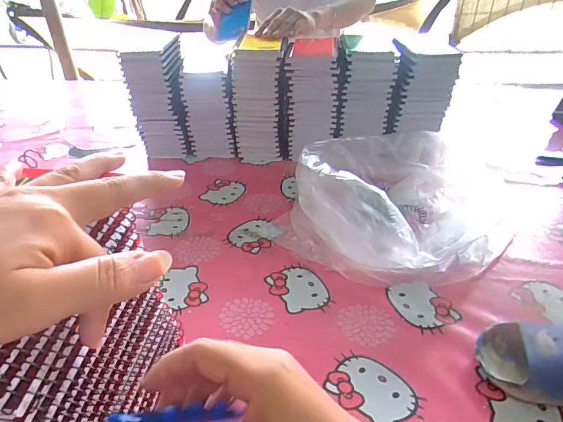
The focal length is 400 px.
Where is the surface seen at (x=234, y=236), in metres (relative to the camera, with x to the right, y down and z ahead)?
(-0.075, 0.041, 0.630)

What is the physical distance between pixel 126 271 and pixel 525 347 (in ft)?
1.415

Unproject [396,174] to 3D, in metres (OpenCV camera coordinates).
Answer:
(0.196, -0.062, 0.699)

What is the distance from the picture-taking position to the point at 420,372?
449mm

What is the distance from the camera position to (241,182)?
0.770m

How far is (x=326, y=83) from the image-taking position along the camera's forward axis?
734 mm

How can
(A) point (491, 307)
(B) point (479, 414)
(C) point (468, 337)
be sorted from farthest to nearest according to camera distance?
(A) point (491, 307) → (C) point (468, 337) → (B) point (479, 414)

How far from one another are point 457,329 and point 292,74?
497 mm

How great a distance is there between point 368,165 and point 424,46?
1304 millimetres

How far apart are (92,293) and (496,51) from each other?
2078mm

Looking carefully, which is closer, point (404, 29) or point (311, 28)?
point (311, 28)

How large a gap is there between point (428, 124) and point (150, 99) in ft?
1.770

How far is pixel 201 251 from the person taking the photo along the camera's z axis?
59.9 centimetres

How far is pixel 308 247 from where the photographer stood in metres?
0.604

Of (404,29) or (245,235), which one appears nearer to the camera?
(245,235)

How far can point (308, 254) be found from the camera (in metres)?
0.597

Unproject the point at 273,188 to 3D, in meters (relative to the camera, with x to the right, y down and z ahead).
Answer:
(-0.017, -0.043, 0.750)

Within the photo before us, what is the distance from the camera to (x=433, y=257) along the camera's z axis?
19.74 inches

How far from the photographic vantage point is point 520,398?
1.377ft

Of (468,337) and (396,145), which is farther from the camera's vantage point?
(396,145)

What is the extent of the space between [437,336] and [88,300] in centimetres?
44.1

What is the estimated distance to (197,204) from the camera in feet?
2.300

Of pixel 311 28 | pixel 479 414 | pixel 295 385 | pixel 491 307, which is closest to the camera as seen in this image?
pixel 295 385
